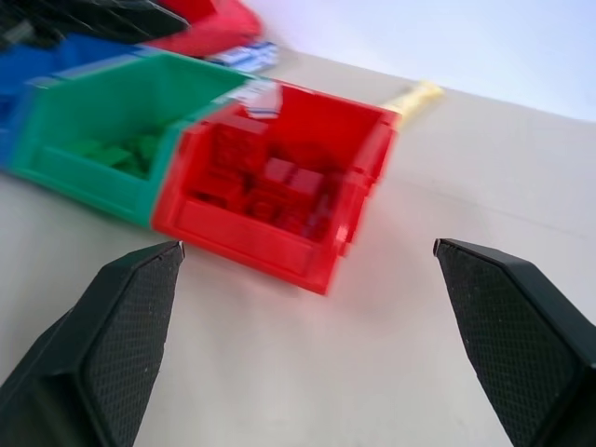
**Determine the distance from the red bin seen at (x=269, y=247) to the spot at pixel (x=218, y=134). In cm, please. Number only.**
9.0

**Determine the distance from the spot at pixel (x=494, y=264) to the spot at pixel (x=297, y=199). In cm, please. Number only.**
19.0

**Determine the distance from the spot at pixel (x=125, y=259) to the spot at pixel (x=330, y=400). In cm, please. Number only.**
14.6

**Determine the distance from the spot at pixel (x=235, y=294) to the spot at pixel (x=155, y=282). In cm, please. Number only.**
15.3

